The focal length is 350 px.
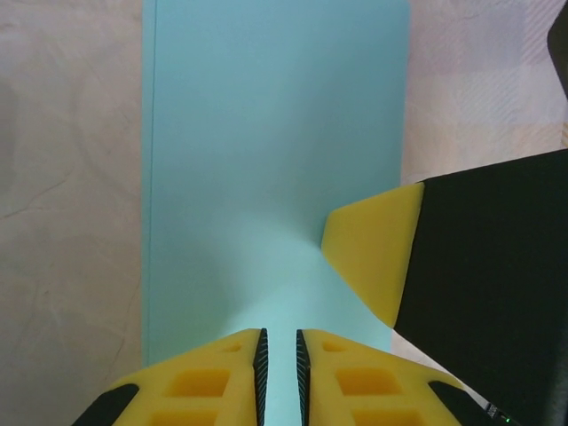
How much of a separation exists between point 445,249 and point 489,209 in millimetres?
12

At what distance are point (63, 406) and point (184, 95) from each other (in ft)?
0.23

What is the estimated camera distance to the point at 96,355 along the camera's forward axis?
0.07 m

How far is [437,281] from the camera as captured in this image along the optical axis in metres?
0.07

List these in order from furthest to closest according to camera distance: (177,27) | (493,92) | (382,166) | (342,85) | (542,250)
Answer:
(493,92), (382,166), (342,85), (177,27), (542,250)

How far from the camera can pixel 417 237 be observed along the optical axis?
0.08 meters

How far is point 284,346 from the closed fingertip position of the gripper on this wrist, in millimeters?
28

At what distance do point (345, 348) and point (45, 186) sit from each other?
68 mm

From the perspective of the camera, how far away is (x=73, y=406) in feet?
0.24

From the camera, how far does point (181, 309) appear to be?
0.289 feet

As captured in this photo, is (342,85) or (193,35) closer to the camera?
(193,35)

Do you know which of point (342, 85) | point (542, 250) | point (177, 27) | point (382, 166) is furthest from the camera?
point (382, 166)

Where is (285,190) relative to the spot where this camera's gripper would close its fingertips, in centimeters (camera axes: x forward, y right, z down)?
(1.6, 0.1, -4.3)

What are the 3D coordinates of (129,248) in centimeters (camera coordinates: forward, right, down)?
(7.6, -3.3, 0.8)

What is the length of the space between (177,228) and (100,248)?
0.02 meters

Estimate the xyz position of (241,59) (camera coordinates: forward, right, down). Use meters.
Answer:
(0.090, -0.010, -0.040)

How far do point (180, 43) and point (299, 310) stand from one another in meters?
0.09

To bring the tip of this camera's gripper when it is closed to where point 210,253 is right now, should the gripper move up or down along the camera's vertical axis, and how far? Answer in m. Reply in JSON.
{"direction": "up", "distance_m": 0.025}

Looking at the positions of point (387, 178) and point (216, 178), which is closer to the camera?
point (216, 178)

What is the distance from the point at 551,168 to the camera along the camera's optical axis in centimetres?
5.5

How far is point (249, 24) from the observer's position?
90 millimetres

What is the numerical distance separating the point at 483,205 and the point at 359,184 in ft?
0.24

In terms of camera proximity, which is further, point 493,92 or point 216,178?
point 493,92

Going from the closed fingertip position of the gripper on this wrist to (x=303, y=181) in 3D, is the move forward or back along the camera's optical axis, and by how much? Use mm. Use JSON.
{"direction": "forward", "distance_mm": 21}

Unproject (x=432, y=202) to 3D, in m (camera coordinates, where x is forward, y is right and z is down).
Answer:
(0.076, 0.034, -0.002)

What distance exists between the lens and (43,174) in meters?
0.06

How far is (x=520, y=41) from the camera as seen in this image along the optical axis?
267 mm
